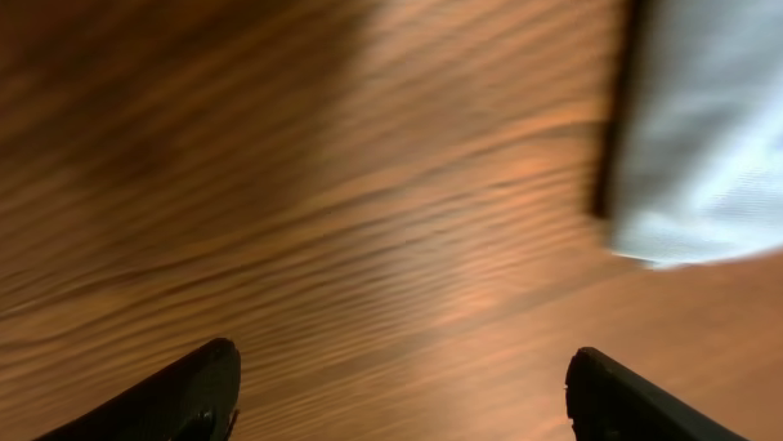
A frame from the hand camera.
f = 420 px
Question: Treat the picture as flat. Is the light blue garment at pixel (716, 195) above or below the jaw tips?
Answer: above

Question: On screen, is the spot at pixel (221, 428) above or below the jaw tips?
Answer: below

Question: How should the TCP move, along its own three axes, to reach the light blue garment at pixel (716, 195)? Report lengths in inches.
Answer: 4.7 to the right / 0.4 up / 2.9 forward

